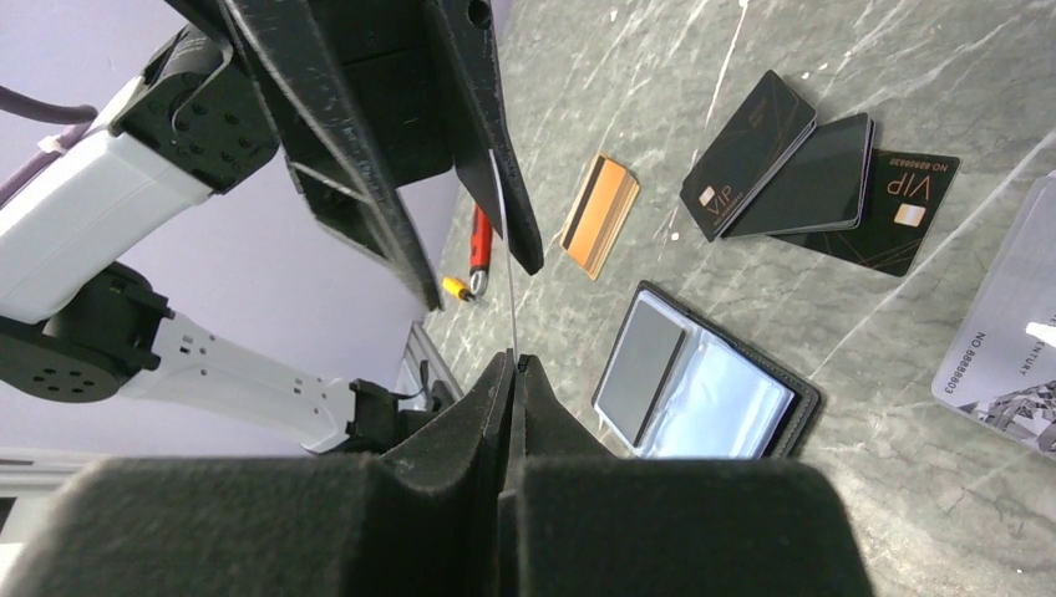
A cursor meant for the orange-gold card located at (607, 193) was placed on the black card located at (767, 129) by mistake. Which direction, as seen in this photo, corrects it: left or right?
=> left
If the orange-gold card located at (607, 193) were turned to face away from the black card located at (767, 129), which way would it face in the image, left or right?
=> left
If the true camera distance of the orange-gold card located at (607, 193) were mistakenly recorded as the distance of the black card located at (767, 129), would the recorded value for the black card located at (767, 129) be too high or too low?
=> too high
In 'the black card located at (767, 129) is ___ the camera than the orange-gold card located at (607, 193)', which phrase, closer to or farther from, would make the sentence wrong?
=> farther from
